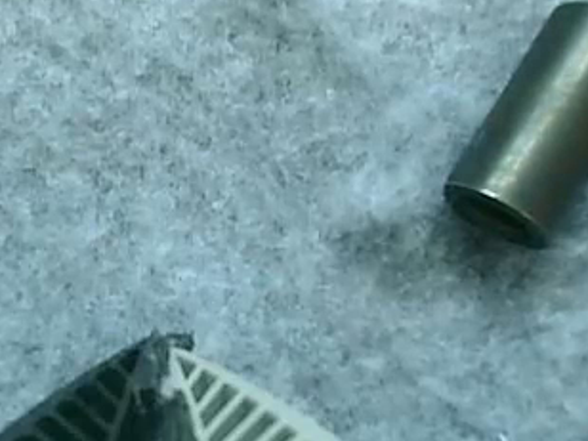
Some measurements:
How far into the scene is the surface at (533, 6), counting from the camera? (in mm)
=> 146 mm
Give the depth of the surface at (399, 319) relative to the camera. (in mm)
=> 140 mm
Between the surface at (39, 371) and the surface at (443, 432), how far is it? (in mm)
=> 66 mm
